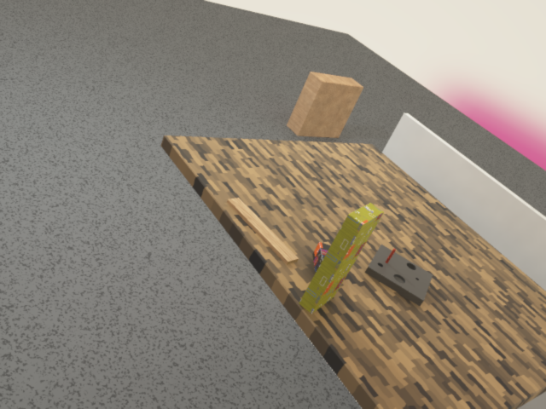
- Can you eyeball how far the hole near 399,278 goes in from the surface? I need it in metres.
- 0.005 m.
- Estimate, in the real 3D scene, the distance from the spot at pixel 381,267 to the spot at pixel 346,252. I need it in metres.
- 0.261 m.
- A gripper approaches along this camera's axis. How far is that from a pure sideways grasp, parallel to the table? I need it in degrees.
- 29 degrees.
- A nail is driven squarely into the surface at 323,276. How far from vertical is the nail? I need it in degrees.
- 90 degrees.
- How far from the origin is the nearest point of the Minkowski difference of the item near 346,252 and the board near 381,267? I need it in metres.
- 0.127 m.
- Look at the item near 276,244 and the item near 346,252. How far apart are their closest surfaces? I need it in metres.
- 0.068 m.
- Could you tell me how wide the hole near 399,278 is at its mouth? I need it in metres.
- 0.025 m.
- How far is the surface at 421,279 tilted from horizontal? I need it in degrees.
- 1 degree.
